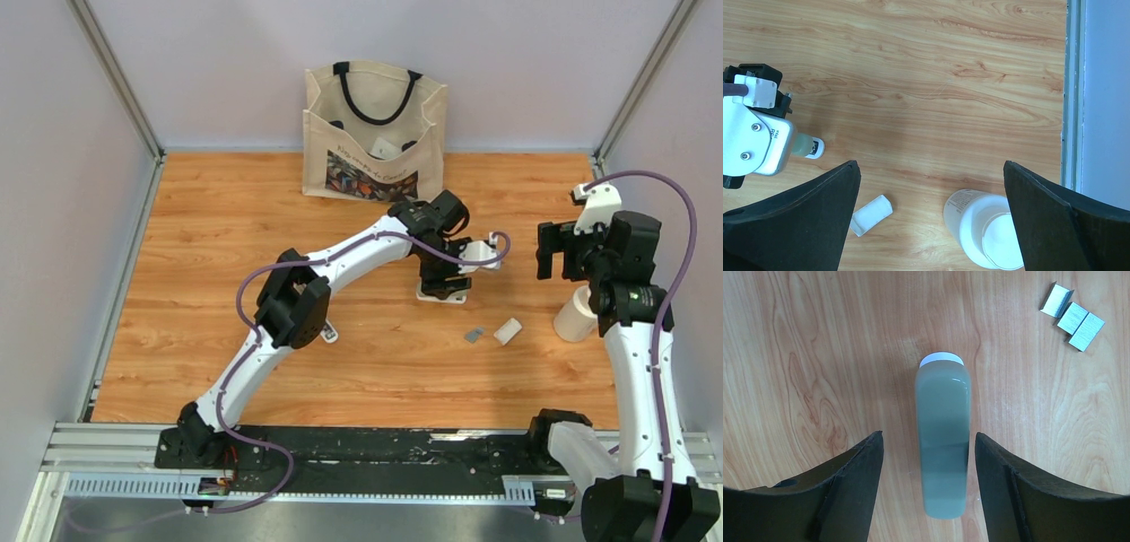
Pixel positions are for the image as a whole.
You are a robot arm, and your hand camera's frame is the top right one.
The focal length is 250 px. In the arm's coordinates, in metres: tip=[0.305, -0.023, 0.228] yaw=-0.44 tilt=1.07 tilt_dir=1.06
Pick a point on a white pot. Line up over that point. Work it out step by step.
White pot: at (987, 234)
Where the gripper would land: (912, 177)
Gap right in the image ~ 0.058 m
Gap up in the image ~ -0.051 m
Image right, in the arm's axes = (cos(yaw), sin(yaw)) = (cos(-0.44), sin(-0.44)) = (0.905, -0.426)
Image up, in the arm's axes = (-sin(yaw), cos(yaw)) = (0.426, 0.905)
Move = gap right * image right + gap up * image up = 0.058 * (0.905, -0.426) + (-0.051) * (0.426, 0.905) = (0.031, -0.071) m
Target = tip + move = (0.305, -0.023) + (0.031, -0.071) = (0.336, -0.094) m
Length of the move = sqrt(0.031**2 + (-0.071)**2) = 0.077 m
Lined up before moving (within 0.02 m)? 0.077 >= 0.02, so no
